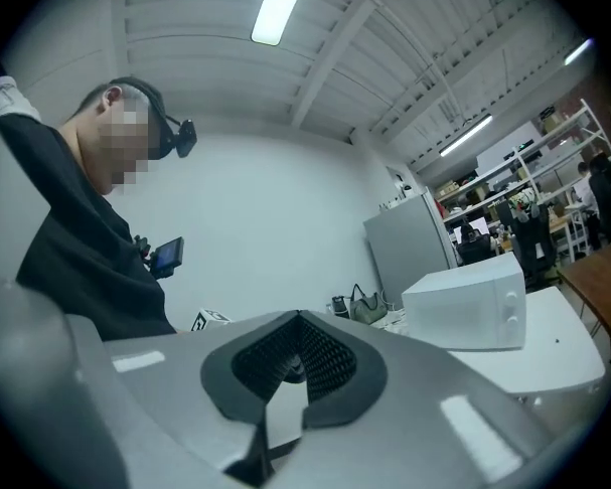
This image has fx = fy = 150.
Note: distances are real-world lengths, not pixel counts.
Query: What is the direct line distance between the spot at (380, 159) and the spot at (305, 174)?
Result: I'd say 1.020 m.
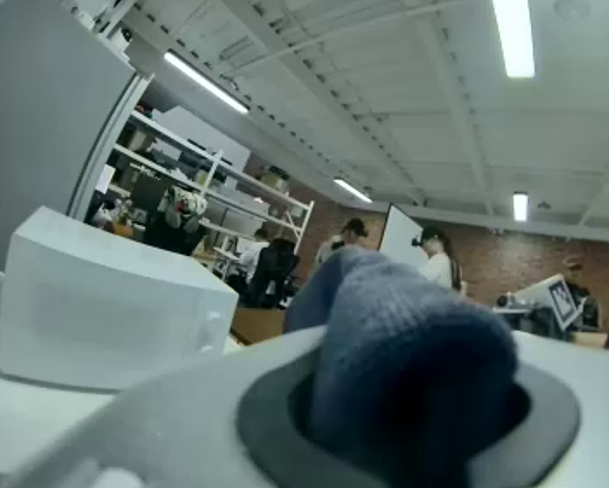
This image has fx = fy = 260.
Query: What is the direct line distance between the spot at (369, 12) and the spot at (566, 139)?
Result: I'd say 2.236 m.
